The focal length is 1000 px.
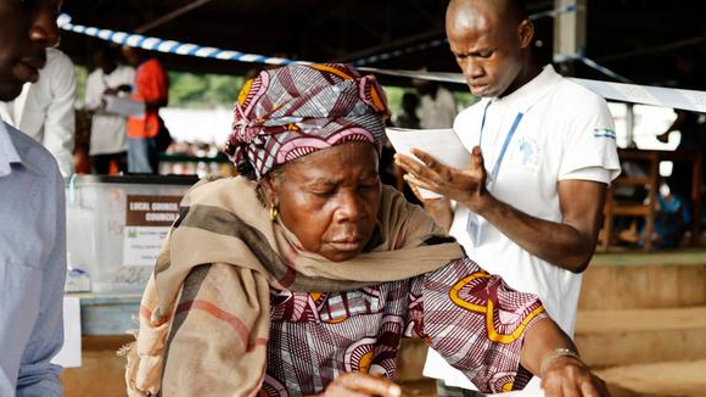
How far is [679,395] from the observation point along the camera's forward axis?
456cm

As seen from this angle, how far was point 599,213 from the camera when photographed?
2.33m

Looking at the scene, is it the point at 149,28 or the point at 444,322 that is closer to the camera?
the point at 444,322

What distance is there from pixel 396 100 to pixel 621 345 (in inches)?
555

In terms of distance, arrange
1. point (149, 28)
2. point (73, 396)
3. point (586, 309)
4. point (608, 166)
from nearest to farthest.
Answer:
point (608, 166) < point (73, 396) < point (586, 309) < point (149, 28)

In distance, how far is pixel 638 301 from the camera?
5.78 metres

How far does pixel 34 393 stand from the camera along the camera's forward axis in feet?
4.30

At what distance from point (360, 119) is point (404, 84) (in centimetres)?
1506

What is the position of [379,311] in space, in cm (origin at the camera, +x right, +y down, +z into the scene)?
(4, 18, 162)

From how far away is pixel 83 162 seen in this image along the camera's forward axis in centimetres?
753

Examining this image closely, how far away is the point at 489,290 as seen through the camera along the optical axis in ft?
5.43

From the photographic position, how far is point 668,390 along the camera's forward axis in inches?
183

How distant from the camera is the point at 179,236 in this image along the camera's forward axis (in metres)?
1.55

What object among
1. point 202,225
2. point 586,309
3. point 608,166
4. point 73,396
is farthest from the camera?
point 586,309

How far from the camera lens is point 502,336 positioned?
1614mm

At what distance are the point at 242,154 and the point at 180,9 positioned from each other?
11.7 metres

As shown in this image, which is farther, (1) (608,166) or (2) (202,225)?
(1) (608,166)

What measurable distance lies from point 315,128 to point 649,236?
21.2 ft

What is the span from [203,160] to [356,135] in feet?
24.8

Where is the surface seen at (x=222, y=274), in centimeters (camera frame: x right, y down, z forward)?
(-20, 11, 149)

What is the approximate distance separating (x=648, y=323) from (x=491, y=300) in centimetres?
390

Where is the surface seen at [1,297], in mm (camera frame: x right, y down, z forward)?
(-418, 118, 1167)

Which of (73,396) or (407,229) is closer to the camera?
(407,229)
